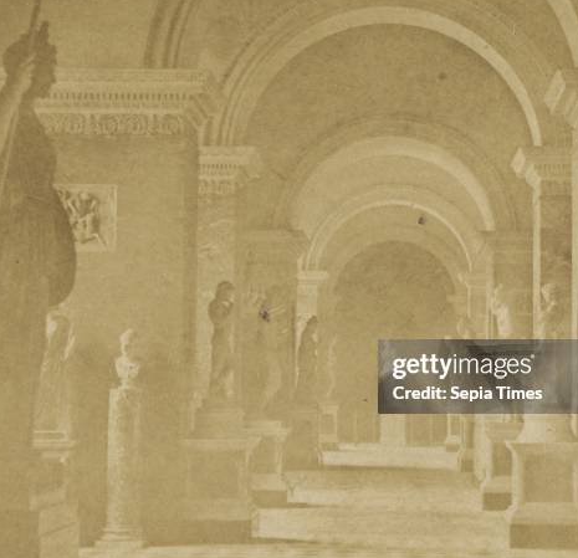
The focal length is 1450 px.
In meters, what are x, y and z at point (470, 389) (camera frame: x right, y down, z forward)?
(2.55, 1.55, 20.29)

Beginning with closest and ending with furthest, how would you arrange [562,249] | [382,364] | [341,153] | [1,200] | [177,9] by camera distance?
[1,200] → [382,364] → [177,9] → [562,249] → [341,153]

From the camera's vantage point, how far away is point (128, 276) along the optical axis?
1457 centimetres

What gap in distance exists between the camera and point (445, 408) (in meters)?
32.5

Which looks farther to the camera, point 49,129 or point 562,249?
point 562,249

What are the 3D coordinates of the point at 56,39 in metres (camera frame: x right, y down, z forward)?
(-2.29, -2.36, 14.22)

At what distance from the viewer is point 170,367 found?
14.5 metres

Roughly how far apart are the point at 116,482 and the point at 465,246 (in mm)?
19175

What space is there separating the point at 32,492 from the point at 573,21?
8745mm

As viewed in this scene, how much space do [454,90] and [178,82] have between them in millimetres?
9732

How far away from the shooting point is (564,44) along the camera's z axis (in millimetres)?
18837

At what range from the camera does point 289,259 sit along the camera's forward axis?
2391 cm

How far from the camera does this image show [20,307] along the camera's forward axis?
805 cm

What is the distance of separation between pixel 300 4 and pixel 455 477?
9695mm

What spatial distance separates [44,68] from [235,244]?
11.6 m

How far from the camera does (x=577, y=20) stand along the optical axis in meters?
14.5

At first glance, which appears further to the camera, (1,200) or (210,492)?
(210,492)

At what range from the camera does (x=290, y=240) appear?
23.6 metres

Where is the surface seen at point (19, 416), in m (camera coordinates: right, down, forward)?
(-1.49, 0.76, 8.02)

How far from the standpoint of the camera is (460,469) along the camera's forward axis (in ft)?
86.7

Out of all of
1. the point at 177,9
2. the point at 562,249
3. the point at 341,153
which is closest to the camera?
the point at 177,9

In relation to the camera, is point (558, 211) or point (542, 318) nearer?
point (542, 318)

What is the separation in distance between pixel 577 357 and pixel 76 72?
5.74 metres
